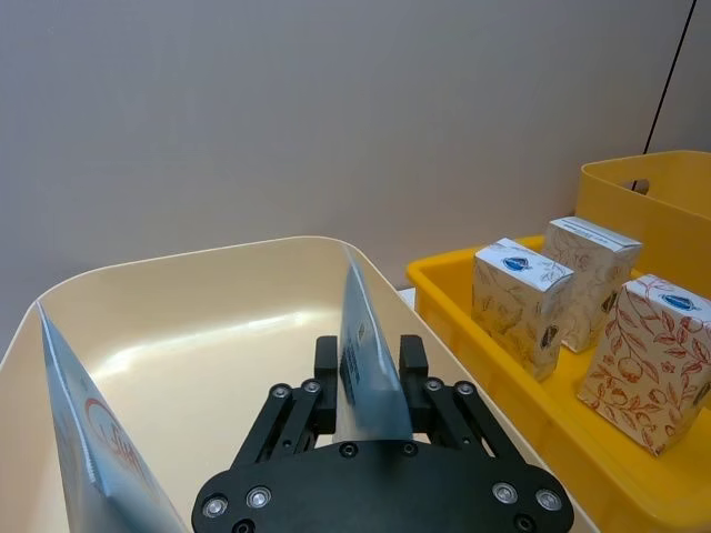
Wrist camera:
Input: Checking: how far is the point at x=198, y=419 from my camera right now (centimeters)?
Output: roughly 32 centimeters
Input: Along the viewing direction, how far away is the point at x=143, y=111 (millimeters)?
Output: roughly 307 millimeters
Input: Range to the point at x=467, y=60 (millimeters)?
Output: roughly 376 millimeters
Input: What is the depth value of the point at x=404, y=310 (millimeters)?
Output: roughly 307 millimeters
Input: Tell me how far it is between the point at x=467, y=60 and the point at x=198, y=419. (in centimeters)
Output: roughly 36 centimeters
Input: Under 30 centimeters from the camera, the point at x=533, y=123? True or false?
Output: false
